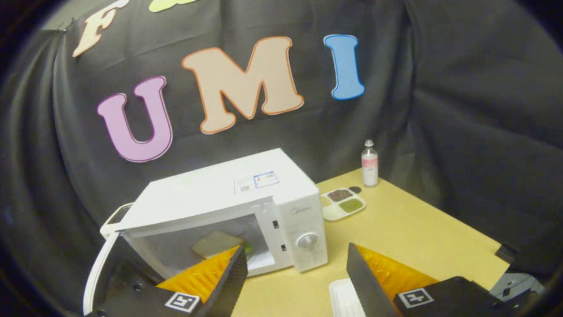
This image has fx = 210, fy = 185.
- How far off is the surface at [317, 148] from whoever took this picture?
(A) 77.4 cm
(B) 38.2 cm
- (A)
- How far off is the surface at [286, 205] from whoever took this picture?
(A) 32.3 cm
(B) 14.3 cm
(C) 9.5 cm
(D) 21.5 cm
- (A)
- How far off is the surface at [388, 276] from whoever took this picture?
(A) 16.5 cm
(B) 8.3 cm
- (B)
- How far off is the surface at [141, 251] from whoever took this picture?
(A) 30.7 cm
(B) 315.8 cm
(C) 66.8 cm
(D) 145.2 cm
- (A)
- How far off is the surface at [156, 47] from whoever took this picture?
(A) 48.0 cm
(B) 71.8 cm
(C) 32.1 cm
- (A)
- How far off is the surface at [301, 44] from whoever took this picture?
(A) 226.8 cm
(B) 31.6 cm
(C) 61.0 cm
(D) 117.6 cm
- (C)
